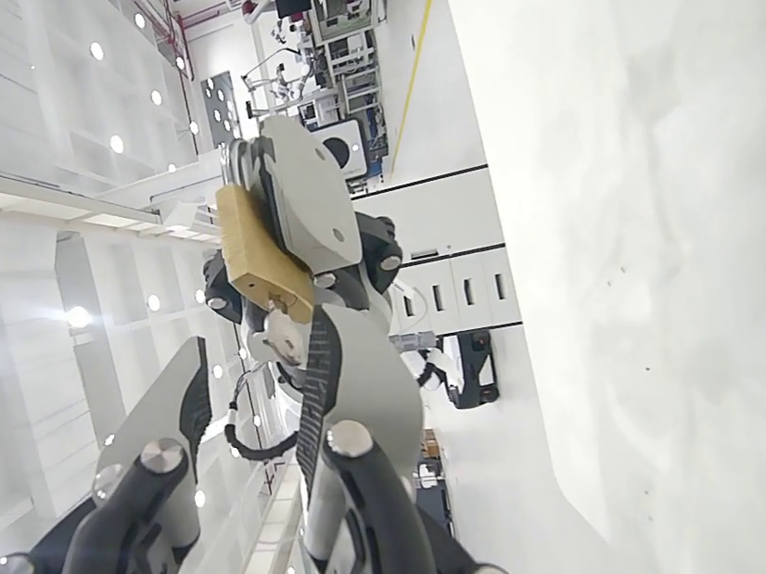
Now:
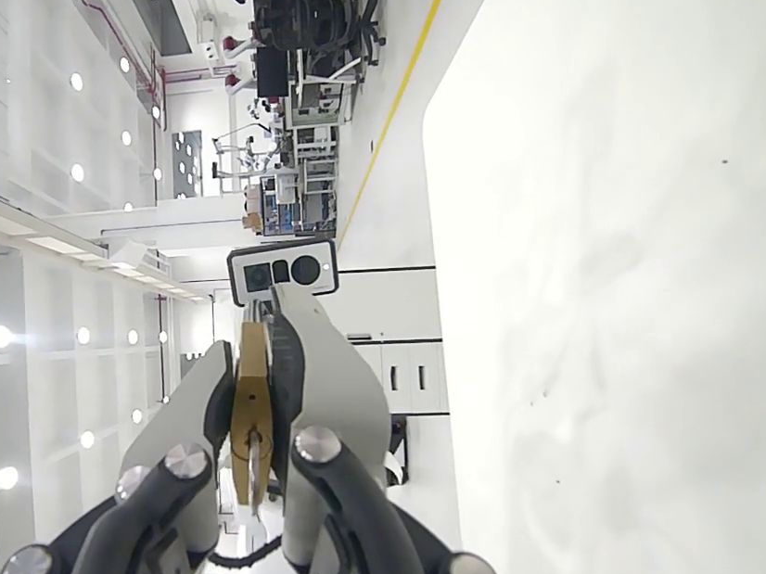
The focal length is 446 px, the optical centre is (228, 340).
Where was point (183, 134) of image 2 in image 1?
[211, 80]
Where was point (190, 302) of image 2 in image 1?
hidden
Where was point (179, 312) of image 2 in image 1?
hidden
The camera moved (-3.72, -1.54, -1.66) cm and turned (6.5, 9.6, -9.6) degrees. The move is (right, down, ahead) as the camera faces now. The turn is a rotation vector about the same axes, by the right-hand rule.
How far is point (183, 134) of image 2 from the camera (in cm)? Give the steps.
Match in image 1: (211, 80)
Lens distortion: small
Corrected for the turn = (211, 80) rotated by (-6.5, -9.6, 9.6) degrees = (176, 136)
Disparity in x = 176 - 183 = -7 px, too small to triangulate
Estimated depth ≈ 653.6 cm
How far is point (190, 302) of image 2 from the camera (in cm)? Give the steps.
Match in image 1: hidden, so can't triangulate
Estimated depth ≈ 690.0 cm
